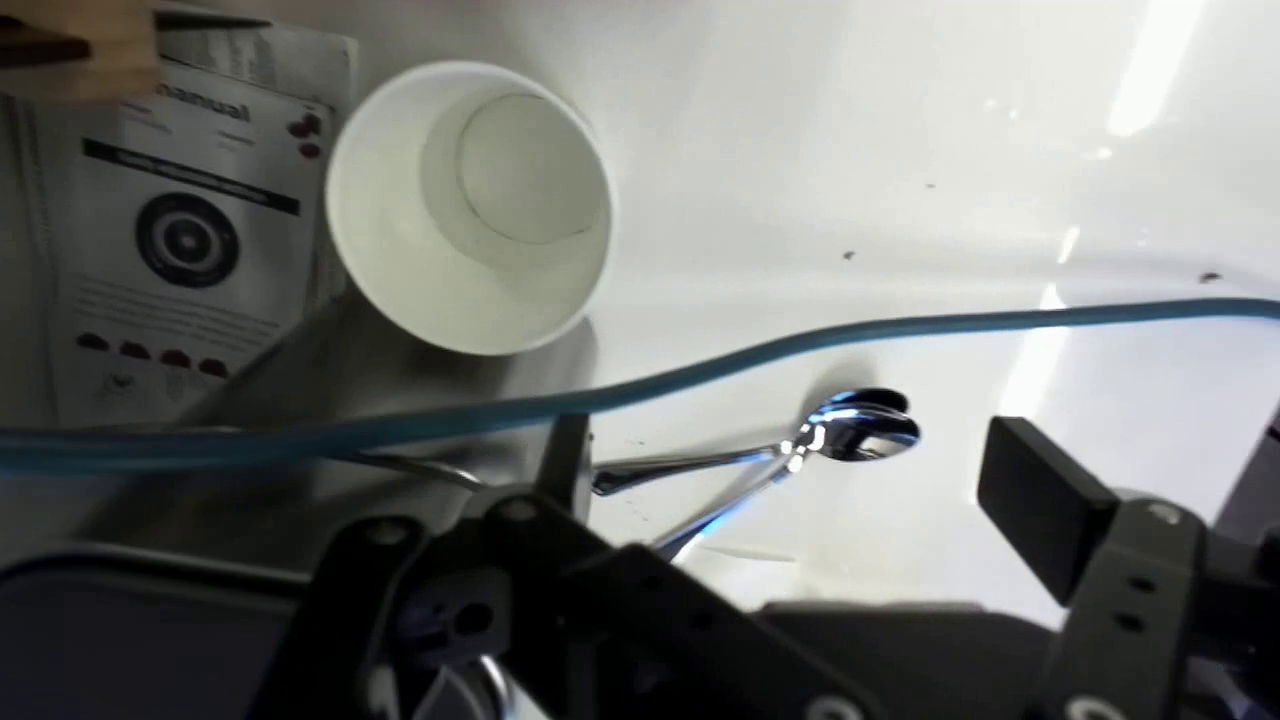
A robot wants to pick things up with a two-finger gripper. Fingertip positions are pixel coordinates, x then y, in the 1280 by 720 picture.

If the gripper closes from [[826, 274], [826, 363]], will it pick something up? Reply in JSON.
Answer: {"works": true}

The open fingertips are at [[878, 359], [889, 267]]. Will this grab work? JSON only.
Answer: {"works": true}

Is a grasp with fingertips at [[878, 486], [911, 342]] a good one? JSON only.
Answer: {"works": true}

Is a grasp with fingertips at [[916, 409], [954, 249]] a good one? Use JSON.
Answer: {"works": false, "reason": "finger_hits_object"}

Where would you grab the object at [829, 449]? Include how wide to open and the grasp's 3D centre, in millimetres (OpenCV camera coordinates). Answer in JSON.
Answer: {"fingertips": [[836, 355], [883, 479]], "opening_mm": 77, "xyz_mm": [108, 28, 366]}

